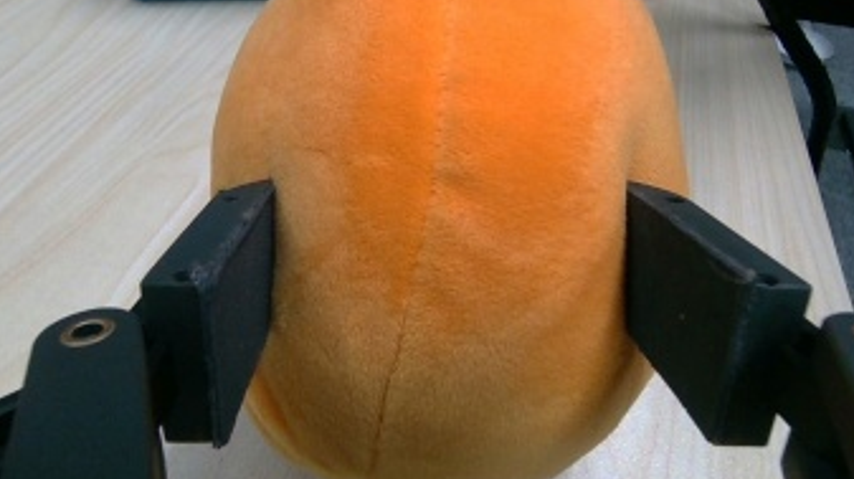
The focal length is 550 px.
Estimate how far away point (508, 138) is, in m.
0.082
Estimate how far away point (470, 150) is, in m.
0.081
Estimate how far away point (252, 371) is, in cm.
8.2
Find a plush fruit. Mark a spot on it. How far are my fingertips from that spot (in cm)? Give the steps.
Where the fingertips would meet: at (442, 219), depth ≈ 11.4 cm
Plush fruit: at (439, 133), depth ≈ 8.1 cm
Ahead = object depth − fingertip depth = 8.1 − 11.4 = -3.3 cm
Right of the fingertips ≈ -0.3 cm
Down from the fingertips ≈ -1.5 cm
Distance = √(ahead² + right² + down²) = √((-3.3)² + (-0.3)² + (-1.5)²) = 3.6 cm
